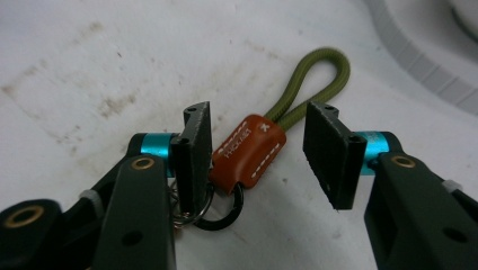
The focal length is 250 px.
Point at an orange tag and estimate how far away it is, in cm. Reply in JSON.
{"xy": [246, 153], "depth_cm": 11.0}
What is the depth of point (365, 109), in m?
0.133
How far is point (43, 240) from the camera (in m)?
0.049
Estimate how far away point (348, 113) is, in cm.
13.2
